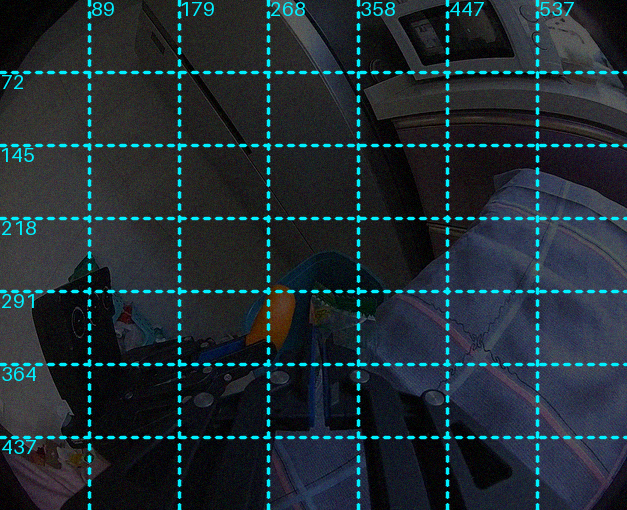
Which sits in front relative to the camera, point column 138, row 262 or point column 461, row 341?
point column 461, row 341
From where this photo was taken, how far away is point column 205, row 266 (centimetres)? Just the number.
128
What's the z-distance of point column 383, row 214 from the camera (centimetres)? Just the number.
63
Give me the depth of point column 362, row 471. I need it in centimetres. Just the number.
12
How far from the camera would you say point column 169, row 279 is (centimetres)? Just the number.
116
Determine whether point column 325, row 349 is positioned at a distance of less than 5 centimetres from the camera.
No.
